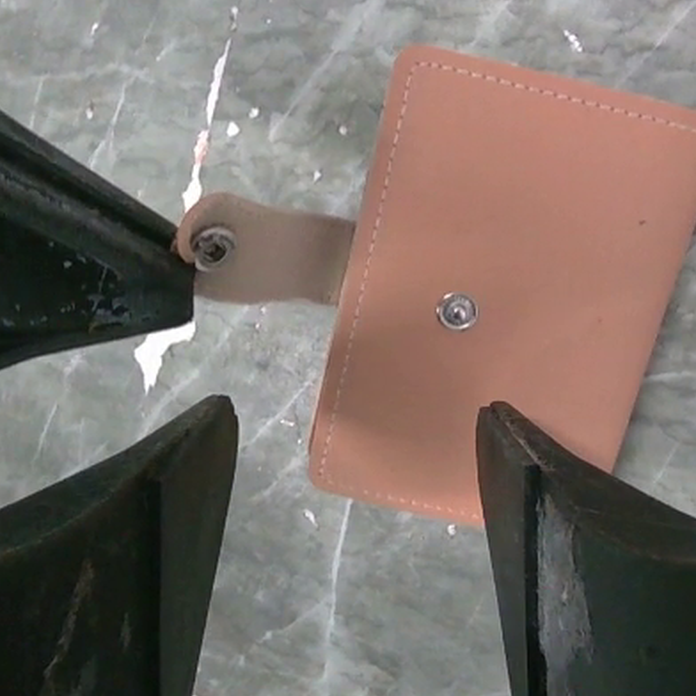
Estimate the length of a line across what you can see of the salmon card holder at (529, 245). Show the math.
Physical size ~ 10.3 cm
Opposite edges: (365, 502), (484, 60)
Apparent size = sqrt((484 - 365)**2 + (502 - 60)**2) = 458 px
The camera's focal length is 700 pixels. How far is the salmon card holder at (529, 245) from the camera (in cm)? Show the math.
Distance = focal length * physical size / apparent size = 700 * 10.3 / 458 = 15.7 cm
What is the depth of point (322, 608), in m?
0.23
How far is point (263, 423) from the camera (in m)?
0.22
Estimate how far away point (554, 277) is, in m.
0.15
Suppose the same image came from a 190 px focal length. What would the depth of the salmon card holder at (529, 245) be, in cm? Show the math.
Distance = focal length * physical size / apparent size = 190 * 10.3 / 458 = 4.3 cm
